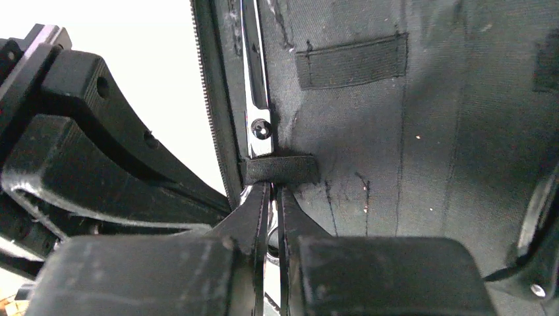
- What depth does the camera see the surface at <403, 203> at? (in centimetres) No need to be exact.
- 13 cm.
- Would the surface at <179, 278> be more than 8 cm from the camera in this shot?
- No.
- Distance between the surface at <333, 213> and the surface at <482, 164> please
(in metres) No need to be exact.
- 0.07 m.
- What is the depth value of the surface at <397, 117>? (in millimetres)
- 112 mm.
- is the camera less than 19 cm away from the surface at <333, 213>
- Yes.
